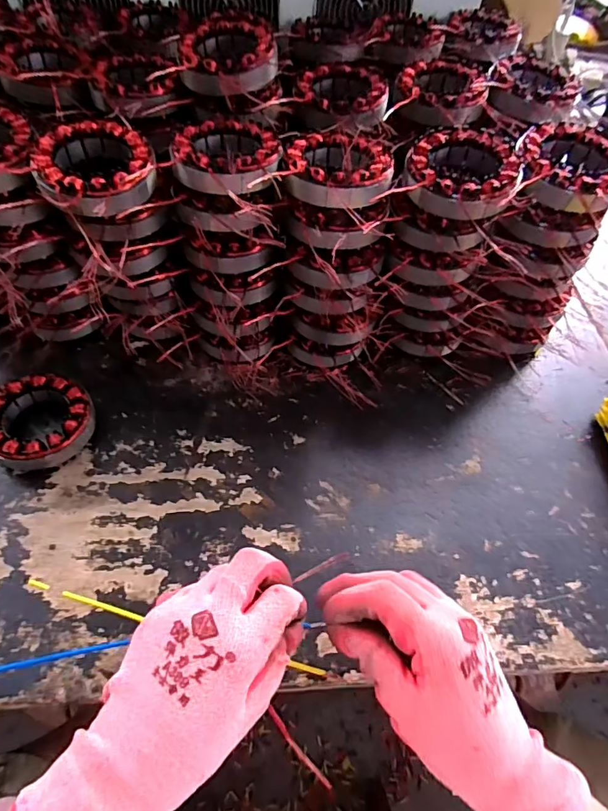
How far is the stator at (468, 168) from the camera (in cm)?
37.1
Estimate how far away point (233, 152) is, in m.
0.35
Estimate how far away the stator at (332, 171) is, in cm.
36.7
